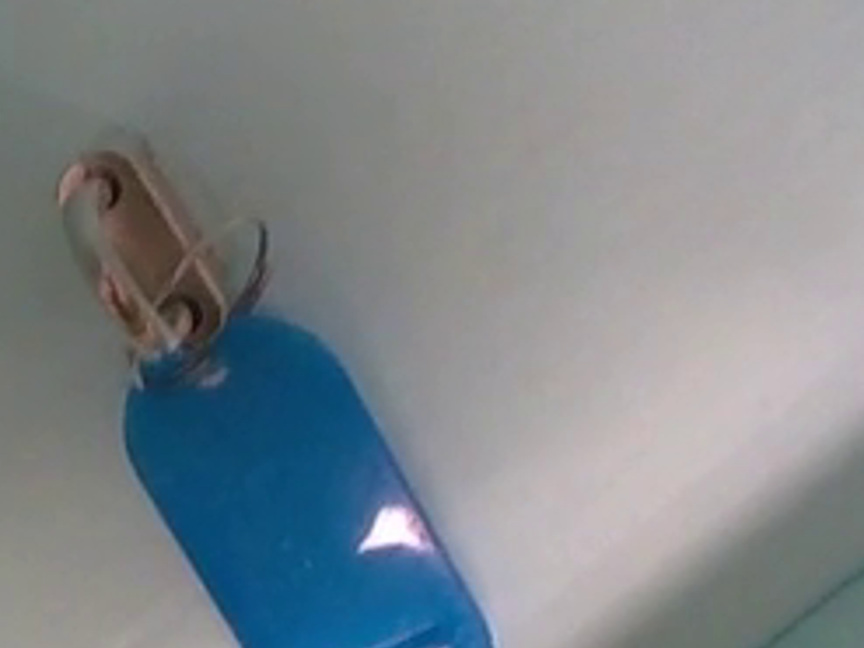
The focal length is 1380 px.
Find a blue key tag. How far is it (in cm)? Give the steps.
Pixel: (264, 460)
Edges: (161, 510), (360, 393)
Size in pixels = sqrt((360 - 161)^2 + (510 - 393)^2) = 231 px
Physical size: about 2.1 cm
Distance = focal length * physical size / size in pixels = 1380 * 2.1 / 231 = 12.5 cm
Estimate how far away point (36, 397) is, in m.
0.13
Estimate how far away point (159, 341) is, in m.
0.13
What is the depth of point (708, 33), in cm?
12.6
